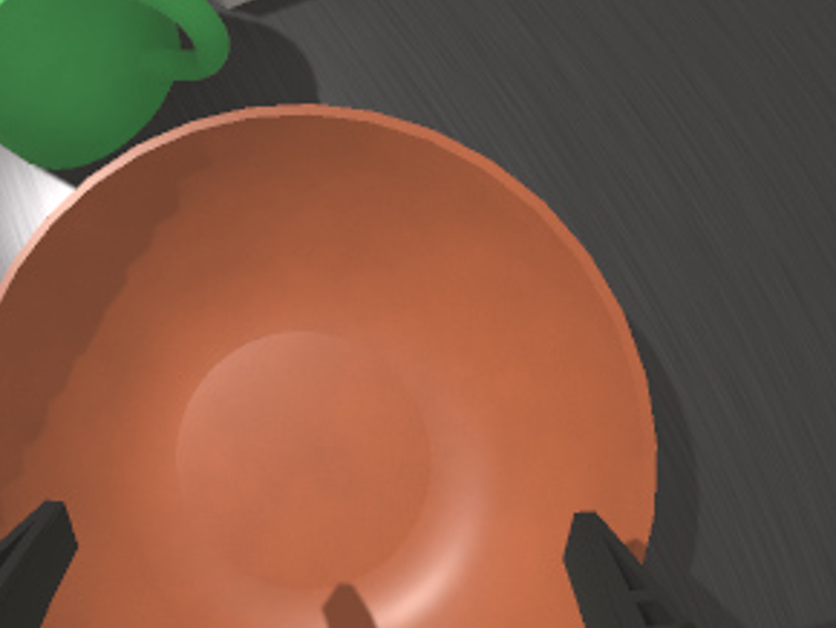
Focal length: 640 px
In gripper-forward terms, how far away is the mug at column 44, row 33 from the tips? Write numbers in words. -> seven centimetres
If I wanted my jaws lined up with the mug at column 44, row 33, how far would I slide sideways? Write numbers in words. -> left by eight centimetres
Depth of the bowl at column 307, row 453 from the viewer? Write numbers in words. -> nineteen centimetres
